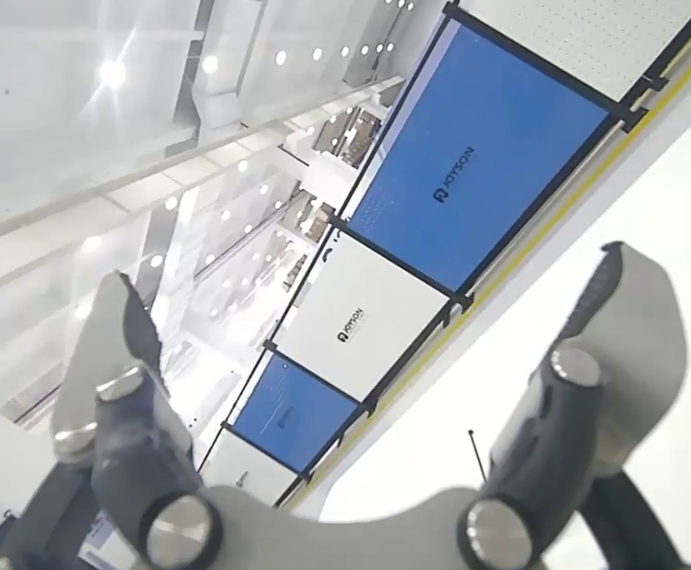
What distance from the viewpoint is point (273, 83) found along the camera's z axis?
30.741 feet

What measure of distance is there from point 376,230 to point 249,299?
6.822m

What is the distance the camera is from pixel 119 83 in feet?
21.896

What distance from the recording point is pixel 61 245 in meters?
6.493

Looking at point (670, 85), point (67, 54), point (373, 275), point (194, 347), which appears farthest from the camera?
point (194, 347)

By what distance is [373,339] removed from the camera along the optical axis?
323.7 cm

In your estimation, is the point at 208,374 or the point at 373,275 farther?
the point at 208,374

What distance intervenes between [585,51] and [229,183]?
313.52 inches

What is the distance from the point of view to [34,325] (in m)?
7.027

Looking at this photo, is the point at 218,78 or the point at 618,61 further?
the point at 218,78

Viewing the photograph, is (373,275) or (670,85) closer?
(670,85)

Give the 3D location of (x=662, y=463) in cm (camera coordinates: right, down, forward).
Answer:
(19.6, 10.7, 25.7)

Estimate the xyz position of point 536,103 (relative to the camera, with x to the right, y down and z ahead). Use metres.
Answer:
(1.004, -0.953, 2.030)

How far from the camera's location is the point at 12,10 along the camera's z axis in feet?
16.191

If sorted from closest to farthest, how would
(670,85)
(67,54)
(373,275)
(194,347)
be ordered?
(670,85) < (373,275) < (67,54) < (194,347)

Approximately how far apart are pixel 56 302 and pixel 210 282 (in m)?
2.727

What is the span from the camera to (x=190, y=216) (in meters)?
8.437

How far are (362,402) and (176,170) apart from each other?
6.616 metres

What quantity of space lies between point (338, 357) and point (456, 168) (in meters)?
1.792

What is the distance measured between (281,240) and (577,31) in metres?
8.233

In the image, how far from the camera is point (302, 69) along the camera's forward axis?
9615mm

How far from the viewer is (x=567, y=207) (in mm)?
2097

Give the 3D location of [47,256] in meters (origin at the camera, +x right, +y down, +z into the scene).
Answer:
(-4.522, -0.483, 6.339)
